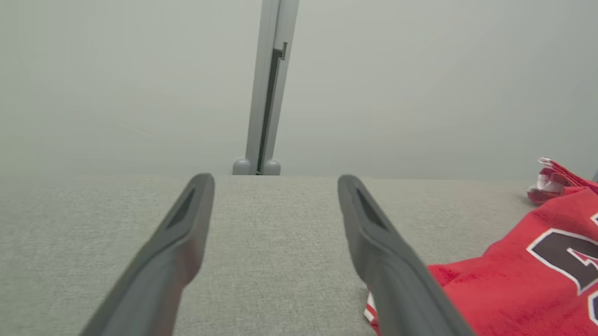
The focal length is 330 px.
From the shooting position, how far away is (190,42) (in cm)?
61.7

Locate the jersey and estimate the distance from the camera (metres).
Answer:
(560, 304), 0.217 metres

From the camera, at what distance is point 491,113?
2.782 ft

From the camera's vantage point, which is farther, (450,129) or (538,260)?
(450,129)

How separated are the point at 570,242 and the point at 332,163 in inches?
23.71

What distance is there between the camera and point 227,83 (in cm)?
67.1

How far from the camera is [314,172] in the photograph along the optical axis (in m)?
0.83

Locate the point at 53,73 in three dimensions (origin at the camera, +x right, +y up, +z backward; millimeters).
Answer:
(-463, 180, -588)

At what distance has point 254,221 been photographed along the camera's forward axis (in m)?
0.34

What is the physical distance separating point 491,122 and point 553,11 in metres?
0.29

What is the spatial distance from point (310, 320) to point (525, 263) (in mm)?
158

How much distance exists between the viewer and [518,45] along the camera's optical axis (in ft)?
2.54

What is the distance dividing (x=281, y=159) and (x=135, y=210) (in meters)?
0.48

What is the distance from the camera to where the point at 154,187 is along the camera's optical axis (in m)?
0.39

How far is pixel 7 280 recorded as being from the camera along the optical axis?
23.2 cm

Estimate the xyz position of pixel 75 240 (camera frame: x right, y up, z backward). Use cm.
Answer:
(-19.7, -6.4, -28.1)

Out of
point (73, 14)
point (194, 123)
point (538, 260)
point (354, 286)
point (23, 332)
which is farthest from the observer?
point (194, 123)

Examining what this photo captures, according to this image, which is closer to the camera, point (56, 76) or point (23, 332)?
point (23, 332)
